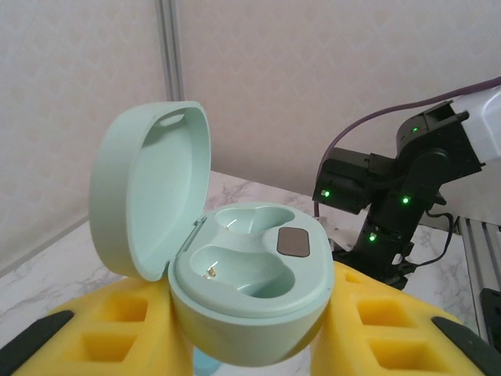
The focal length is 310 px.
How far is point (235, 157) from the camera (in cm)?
84.8
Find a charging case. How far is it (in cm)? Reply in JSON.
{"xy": [247, 268], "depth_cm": 7.5}
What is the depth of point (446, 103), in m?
0.305
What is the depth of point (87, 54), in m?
0.575
